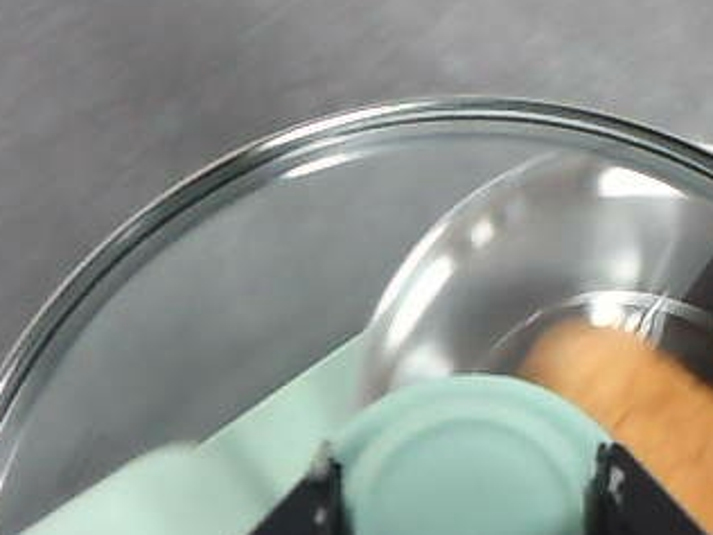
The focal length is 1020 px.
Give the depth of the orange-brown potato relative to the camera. 16.7 centimeters
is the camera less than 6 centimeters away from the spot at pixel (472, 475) no
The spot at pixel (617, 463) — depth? 11.2 centimeters
